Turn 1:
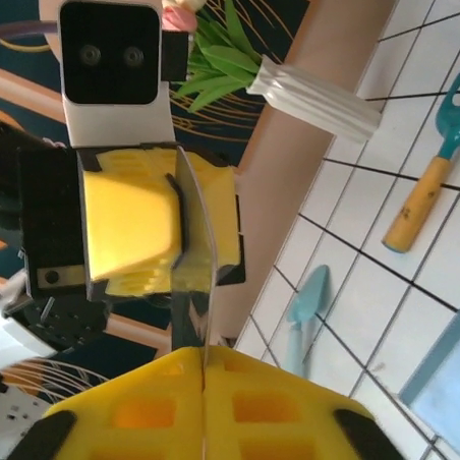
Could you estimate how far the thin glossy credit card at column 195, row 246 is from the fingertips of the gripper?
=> 2.9 centimeters in a straight line.
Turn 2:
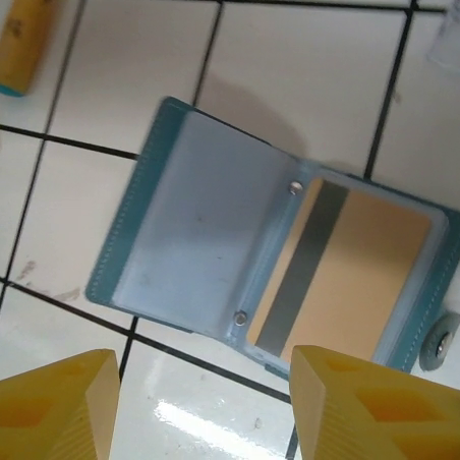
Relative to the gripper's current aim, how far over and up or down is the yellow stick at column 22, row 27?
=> Translate 11.2 centimeters left and 6.9 centimeters up.
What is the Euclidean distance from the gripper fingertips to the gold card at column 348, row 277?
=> The fingertips are 11.2 centimeters from the gold card at column 348, row 277.
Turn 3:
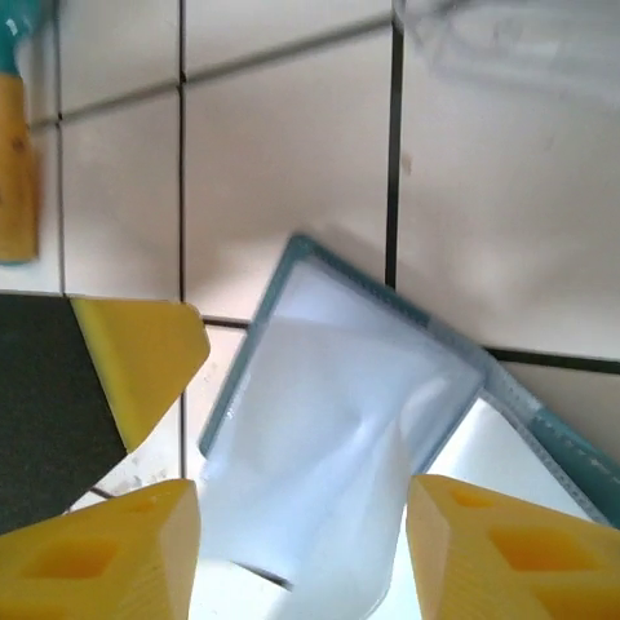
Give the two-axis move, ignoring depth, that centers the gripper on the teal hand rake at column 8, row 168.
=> 15.5 centimeters left and 2.2 centimeters up, then it's aligned.
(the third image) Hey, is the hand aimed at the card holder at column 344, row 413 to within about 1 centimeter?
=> No.
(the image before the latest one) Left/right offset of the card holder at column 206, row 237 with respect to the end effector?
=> Roughly 0.3 centimeters right for the card holder at column 206, row 237.
